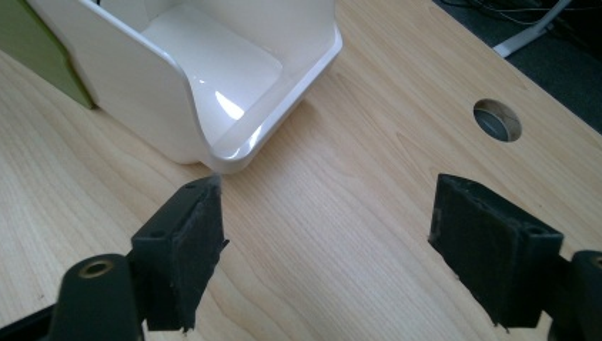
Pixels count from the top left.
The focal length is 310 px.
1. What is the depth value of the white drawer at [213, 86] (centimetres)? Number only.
24.9
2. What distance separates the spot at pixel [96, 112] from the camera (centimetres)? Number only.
22.0
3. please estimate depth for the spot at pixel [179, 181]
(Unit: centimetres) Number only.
20.8
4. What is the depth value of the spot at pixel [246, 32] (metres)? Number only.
0.276
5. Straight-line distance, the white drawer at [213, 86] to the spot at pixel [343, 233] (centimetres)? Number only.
15.3
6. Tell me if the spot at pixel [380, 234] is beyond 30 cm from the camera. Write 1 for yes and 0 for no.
0
